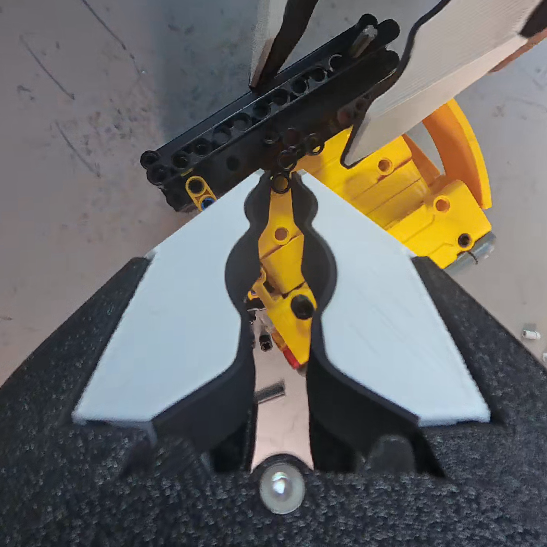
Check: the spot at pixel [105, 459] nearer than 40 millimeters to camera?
Nope
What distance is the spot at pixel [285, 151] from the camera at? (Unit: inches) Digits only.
6
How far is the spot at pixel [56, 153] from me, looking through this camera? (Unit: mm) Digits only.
215
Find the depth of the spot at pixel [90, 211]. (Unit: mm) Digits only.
225
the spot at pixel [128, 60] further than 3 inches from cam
Yep
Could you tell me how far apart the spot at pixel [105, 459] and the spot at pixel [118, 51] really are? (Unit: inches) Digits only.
8
